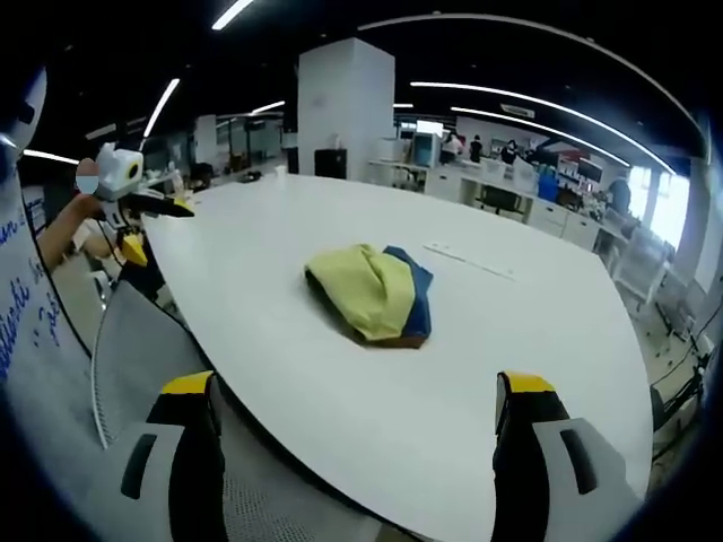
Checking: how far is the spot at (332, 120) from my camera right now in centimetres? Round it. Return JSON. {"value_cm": 268}
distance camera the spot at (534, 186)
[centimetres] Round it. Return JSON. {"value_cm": 181}
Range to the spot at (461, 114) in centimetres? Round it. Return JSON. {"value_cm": 577}
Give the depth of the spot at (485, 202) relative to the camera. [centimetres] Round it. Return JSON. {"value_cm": 287}
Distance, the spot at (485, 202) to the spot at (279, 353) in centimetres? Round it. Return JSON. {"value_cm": 333}
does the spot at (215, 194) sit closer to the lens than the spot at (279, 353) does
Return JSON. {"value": false}
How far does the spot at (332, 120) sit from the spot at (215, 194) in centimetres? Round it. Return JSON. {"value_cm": 213}
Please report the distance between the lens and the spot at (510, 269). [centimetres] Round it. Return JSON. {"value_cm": 56}
